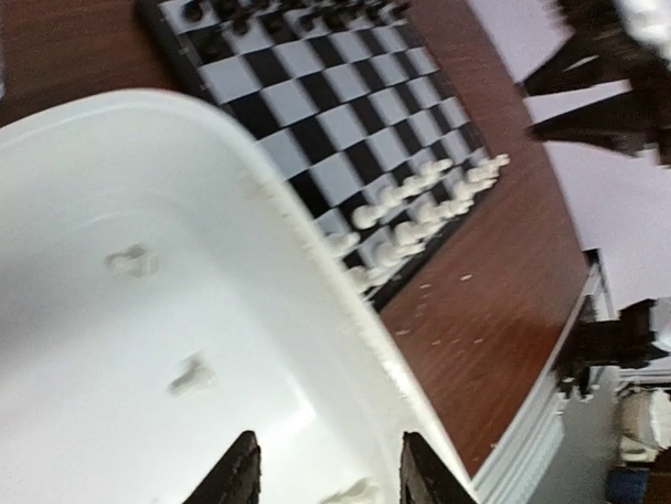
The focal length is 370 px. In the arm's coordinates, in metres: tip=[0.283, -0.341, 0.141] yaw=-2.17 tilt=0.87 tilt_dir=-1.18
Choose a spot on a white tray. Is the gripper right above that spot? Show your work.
White tray: at (81, 423)
Where the gripper would land: (211, 397)
Error right in the image ≈ -0.076 m
Error up in the image ≈ -0.019 m
Image right, in the arm's axes = (cos(yaw), sin(yaw)) = (cos(-2.17), sin(-2.17)) = (-0.564, -0.826)
Image up, in the arm's axes = (-sin(yaw), cos(yaw)) = (0.826, -0.564)
Move = error right × image right + error up × image up = -0.076 × (-0.564, -0.826) + (-0.019) × (0.826, -0.564) = (0.027, 0.073) m
Target = tip + move = (0.283, -0.341) + (0.027, 0.073) = (0.310, -0.268) m
Length of the move = √(0.027² + 0.073²) = 0.078 m
Lined up (within 0.02 m)? 0.078 ≥ 0.02, so no
